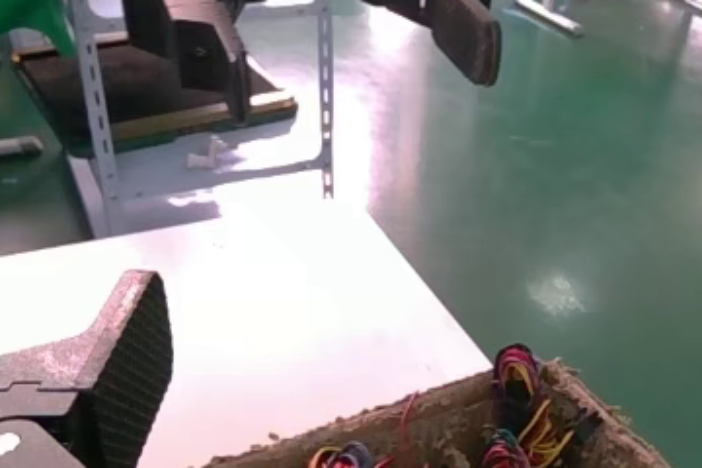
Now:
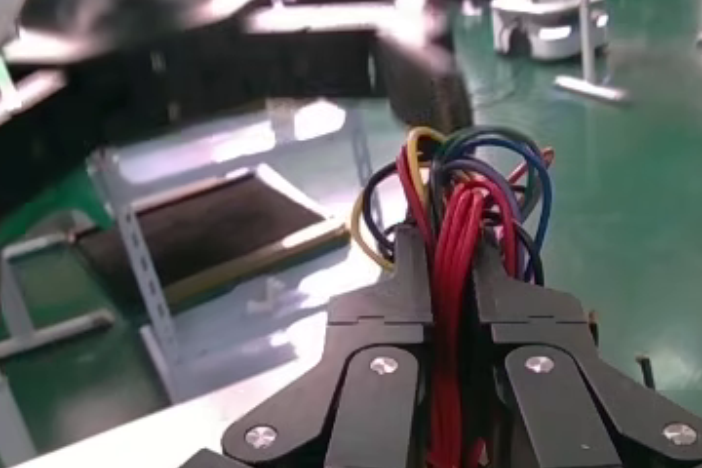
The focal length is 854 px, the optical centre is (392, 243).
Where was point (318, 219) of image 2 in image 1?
[269, 88]
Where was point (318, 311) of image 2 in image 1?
[253, 176]
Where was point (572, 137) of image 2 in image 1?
[520, 54]
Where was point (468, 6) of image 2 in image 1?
out of view
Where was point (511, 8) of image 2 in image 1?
out of view
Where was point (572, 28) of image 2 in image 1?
out of view
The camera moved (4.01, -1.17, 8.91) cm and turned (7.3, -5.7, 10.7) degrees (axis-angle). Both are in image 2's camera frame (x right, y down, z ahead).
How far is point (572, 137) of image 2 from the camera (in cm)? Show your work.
Same point in image 1: (520, 54)
Lens distortion: small
Without the rotation = (520, 54) rotated by (-7.3, 5.7, -10.7) degrees = (577, 135)
Shift in x = 577 − 572 = 5 px, too small to triangulate
Estimated depth ≈ 362.7 cm
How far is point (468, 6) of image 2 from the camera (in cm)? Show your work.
Same point in image 1: out of view, so can't triangulate
Estimated depth ≈ 604.5 cm
